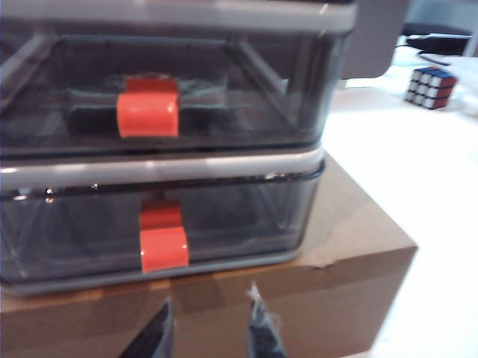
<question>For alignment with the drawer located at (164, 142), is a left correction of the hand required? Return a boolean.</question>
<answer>true</answer>
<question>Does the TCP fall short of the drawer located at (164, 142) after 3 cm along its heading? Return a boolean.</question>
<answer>true</answer>
